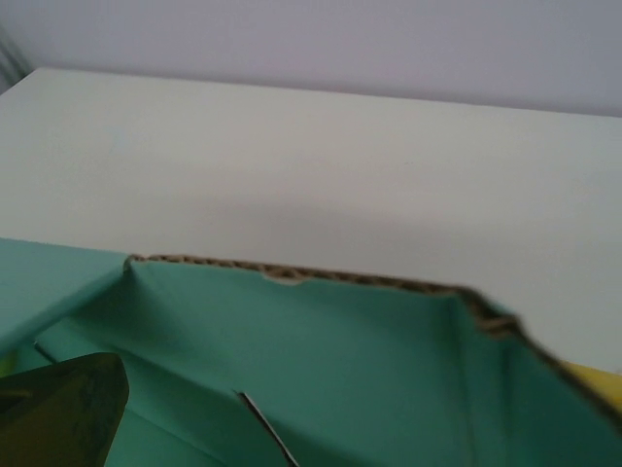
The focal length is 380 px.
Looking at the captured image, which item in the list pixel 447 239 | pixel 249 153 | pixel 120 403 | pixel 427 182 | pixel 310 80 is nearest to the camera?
pixel 120 403

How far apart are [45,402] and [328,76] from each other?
0.45 m

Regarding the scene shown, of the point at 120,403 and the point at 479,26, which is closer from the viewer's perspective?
the point at 120,403

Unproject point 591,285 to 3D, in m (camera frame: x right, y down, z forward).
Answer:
(0.201, 0.038, 0.272)

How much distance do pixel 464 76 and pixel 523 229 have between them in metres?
0.20

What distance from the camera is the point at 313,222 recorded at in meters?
0.34

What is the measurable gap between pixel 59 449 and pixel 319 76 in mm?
458

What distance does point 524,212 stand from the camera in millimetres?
319

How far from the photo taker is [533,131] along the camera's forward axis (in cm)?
38.0

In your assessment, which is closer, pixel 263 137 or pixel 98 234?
pixel 98 234

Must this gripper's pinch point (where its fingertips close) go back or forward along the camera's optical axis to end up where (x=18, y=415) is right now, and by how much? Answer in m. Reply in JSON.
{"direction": "back", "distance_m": 0.029}

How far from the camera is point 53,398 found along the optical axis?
0.07 metres

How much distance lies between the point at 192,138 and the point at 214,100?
0.249 feet

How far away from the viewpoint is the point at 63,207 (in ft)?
1.27

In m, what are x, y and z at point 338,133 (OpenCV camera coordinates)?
(0.028, -0.107, 0.411)

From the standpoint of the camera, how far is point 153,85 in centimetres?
52.3

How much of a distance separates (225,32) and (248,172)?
0.649 ft

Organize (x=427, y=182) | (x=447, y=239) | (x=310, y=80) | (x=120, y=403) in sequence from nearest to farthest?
(x=120, y=403) < (x=447, y=239) < (x=427, y=182) < (x=310, y=80)

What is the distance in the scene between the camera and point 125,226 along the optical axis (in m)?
0.36

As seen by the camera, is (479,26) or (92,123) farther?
(92,123)

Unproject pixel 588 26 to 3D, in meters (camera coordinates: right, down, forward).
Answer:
(0.250, -0.187, 0.341)

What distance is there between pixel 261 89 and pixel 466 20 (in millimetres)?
246

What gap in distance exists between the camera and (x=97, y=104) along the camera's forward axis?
19.95 inches

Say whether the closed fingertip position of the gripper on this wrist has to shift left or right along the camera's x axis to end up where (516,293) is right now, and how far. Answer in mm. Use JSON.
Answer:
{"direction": "right", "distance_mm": 147}

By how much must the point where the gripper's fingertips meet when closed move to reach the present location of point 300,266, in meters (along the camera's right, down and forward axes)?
(-0.011, -0.009, 0.215)

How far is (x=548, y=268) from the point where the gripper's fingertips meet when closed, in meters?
0.26

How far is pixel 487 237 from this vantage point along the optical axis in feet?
1.01
